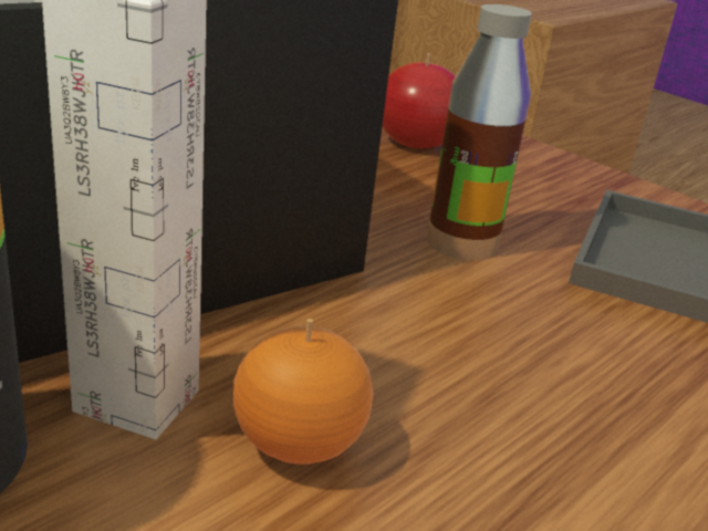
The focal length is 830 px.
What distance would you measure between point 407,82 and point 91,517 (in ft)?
1.51

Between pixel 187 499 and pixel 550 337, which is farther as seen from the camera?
pixel 550 337

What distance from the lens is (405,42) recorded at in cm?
199.5

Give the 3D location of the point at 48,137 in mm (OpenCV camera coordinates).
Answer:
(-134, -56, 364)

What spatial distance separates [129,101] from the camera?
296 millimetres

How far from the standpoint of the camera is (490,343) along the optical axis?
46.7 cm

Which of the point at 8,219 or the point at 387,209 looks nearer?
the point at 8,219

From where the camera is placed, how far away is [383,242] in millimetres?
561

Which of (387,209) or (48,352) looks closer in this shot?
(48,352)

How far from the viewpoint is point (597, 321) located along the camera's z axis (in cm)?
50.1

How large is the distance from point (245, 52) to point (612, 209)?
35.3 centimetres

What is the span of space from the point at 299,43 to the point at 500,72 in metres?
0.14

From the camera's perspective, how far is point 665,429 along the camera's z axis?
416mm

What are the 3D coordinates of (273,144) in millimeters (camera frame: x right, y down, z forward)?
(-42, -64, 438)

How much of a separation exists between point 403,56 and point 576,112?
430 millimetres

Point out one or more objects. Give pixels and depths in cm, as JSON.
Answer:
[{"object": "tray", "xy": [674, 261], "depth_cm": 57.6}, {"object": "bottle", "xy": [482, 138], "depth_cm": 51.2}]

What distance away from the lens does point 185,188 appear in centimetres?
33.5

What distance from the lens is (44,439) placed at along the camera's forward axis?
36.1cm
